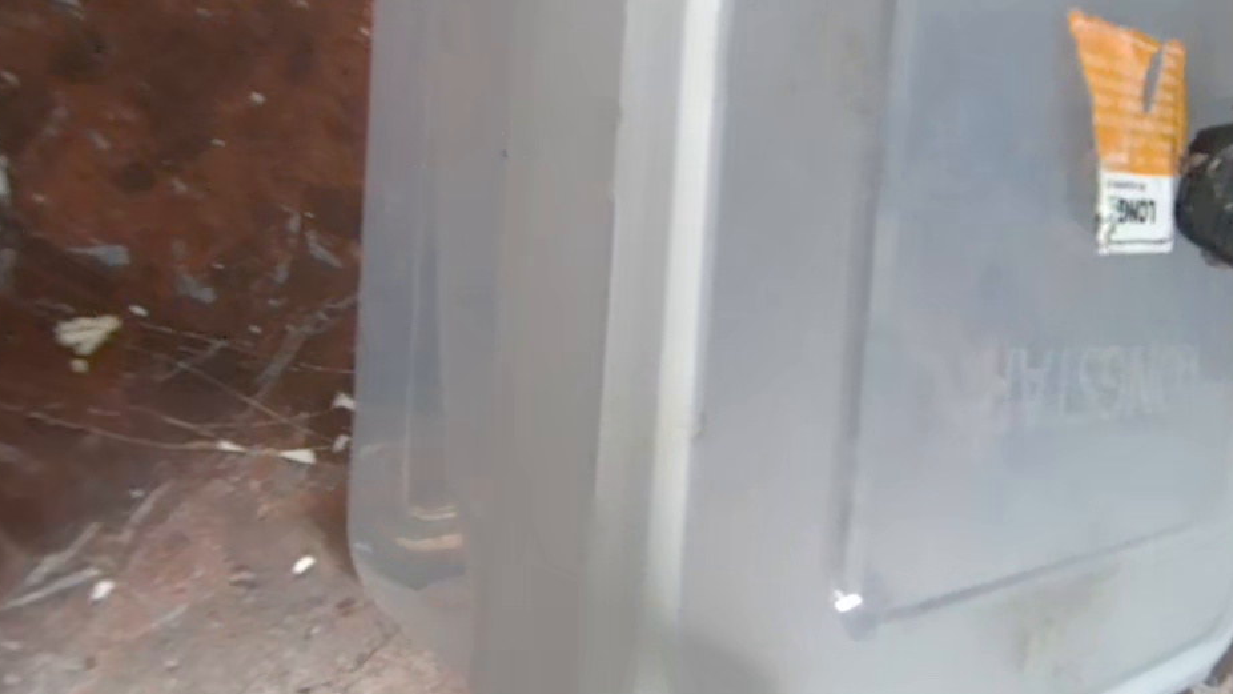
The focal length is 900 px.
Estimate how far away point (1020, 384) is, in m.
0.127
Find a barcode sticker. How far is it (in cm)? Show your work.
Pixel: (1133, 68)
Opposite edges: (1125, 28), (1153, 252)
Size in the image = sqrt((1153 - 1125)^2 + (252 - 28)^2) = 226 px
Real size ≈ 3.3 cm
Distance from the camera = focal length * real size / size in the image = 900 * 3.3 / 226 = 13.1 cm
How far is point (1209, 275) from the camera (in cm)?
15.8
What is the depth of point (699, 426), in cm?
9.2
